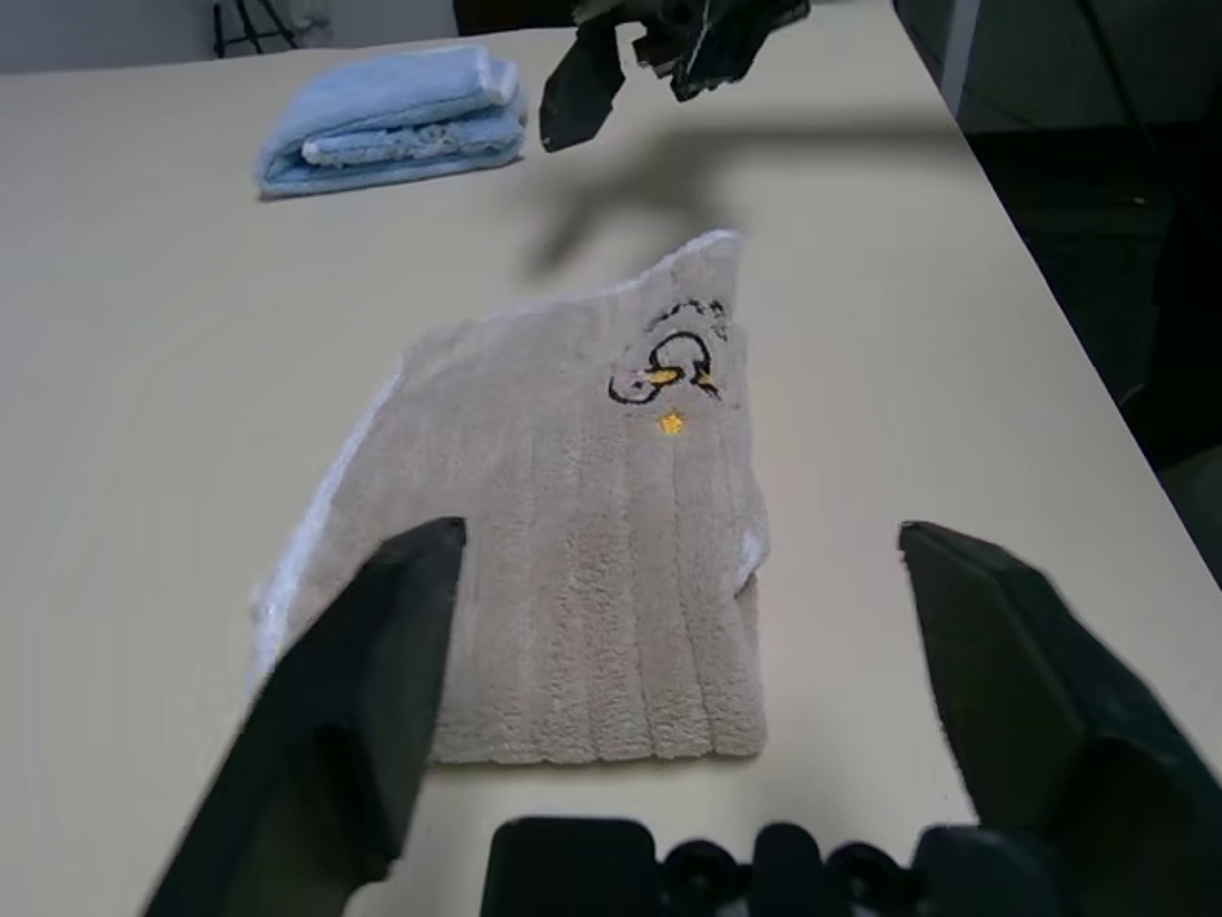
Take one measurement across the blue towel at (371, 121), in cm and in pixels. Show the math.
True size: about 15.3 cm
Edge pixels: (271, 135), (523, 101)
Size in pixels = sqrt((523 - 271)^2 + (135 - 101)^2) = 254 px
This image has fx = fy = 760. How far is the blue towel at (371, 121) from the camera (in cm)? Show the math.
Depth = focal length * true size / size in pixels = 760 * 15.3 / 254 = 45.8 cm
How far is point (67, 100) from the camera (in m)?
0.711
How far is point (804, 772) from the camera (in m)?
0.193
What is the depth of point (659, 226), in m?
0.411
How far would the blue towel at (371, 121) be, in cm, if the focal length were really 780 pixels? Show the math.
Depth = focal length * true size / size in pixels = 780 * 15.3 / 254 = 47.0 cm
